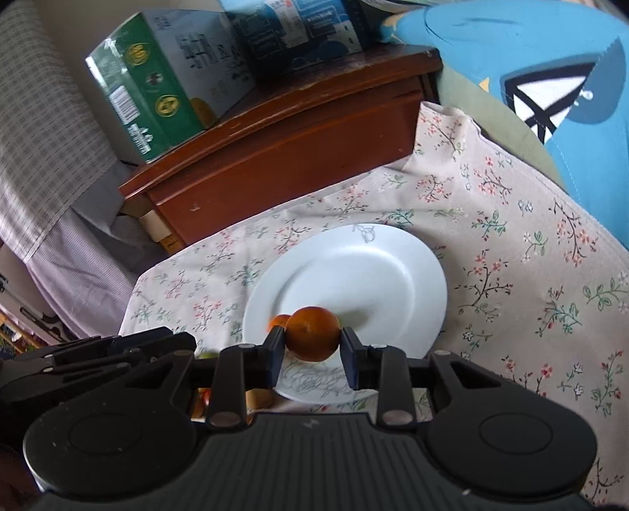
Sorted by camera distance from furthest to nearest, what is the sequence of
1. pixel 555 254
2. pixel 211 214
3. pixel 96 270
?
pixel 96 270 > pixel 211 214 > pixel 555 254

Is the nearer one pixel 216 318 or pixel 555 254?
pixel 555 254

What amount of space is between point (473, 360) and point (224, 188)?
375 millimetres

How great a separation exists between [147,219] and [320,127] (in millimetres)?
436

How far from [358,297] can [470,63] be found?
268 mm

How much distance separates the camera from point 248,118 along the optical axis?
0.32m

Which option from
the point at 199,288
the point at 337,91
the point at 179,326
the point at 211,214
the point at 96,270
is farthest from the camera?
the point at 96,270

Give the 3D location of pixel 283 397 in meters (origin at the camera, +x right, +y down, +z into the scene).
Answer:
(-0.024, 0.115, 0.235)

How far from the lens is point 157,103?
29.4cm

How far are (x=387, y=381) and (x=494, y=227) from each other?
0.871 ft

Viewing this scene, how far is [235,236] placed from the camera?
0.44 metres

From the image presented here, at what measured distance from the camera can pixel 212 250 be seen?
1.454 ft

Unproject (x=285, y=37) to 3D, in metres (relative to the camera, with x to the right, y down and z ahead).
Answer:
(-0.049, -0.432, 0.433)

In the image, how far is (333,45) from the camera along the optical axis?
42.2cm

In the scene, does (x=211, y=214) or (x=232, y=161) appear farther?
(x=211, y=214)

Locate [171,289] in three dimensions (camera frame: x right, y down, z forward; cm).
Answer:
(-22.2, 3.9, 42.9)

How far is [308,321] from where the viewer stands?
0.464ft

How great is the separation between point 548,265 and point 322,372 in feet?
0.72

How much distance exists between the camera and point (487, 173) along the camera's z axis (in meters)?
0.25

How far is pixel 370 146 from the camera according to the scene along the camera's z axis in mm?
373

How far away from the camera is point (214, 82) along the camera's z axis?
0.36 meters

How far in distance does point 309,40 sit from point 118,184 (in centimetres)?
53.6

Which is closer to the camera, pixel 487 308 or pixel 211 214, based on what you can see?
pixel 487 308
